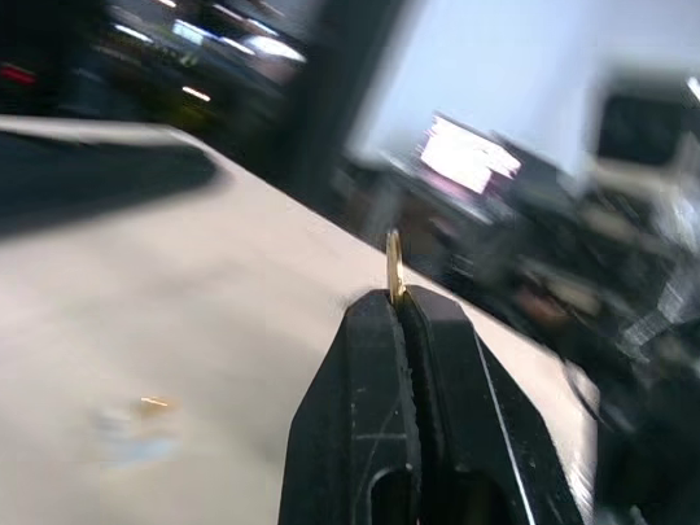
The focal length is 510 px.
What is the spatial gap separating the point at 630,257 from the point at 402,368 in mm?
178

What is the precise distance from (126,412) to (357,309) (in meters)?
0.278

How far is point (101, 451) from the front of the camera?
279 mm

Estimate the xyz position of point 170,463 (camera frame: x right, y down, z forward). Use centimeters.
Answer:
(-10.4, 11.6, 29.0)

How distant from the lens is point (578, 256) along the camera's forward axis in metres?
0.227

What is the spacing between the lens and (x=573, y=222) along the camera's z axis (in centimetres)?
21.9

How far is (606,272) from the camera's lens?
0.221 meters

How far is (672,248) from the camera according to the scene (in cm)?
22.9

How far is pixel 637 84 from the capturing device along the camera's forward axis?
20.7cm

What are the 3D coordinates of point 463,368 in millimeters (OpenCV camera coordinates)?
(15, 14, 68)

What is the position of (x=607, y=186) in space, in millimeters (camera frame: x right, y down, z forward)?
(116, -34, 229)

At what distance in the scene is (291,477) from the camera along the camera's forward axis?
6.0cm

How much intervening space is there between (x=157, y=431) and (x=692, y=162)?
31.2cm

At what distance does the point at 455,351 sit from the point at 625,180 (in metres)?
0.196

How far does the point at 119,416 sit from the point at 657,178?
1.029 ft

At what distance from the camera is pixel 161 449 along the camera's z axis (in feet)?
0.970

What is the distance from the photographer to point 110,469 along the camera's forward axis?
0.893ft
